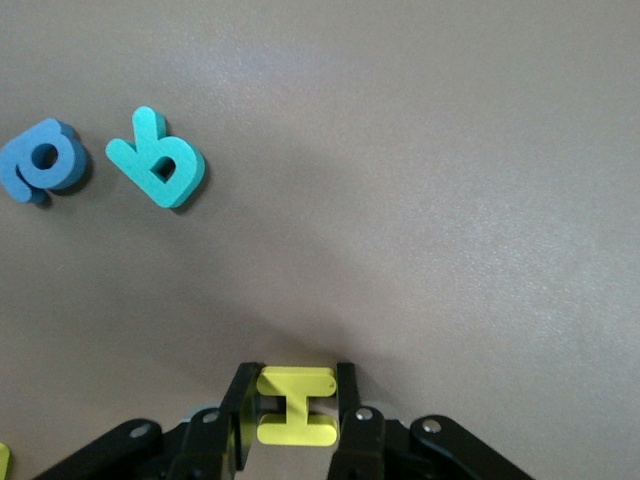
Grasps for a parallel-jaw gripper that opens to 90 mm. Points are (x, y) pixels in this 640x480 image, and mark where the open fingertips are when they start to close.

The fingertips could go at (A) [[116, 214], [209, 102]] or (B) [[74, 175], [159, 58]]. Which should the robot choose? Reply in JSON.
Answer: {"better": "A", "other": "slips"}

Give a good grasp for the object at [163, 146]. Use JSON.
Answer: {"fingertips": [[124, 204], [202, 114]]}

